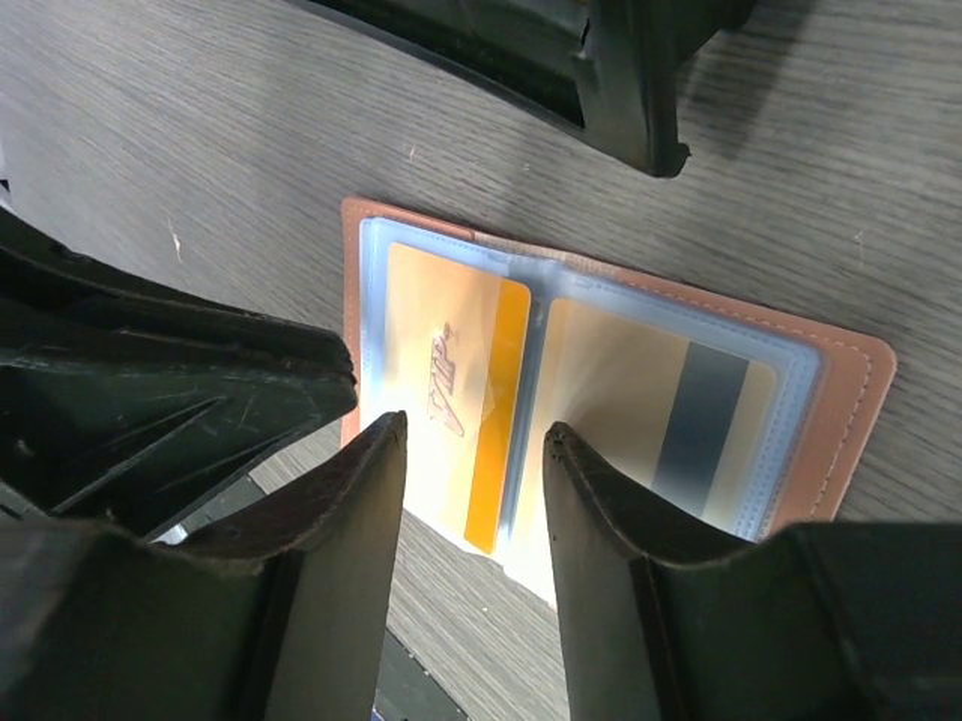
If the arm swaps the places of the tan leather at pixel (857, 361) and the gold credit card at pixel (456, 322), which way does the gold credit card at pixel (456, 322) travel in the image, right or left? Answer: Right.
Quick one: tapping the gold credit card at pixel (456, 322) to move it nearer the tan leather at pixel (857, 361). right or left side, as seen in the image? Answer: Left.
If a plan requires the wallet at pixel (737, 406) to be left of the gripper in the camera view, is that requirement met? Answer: No.
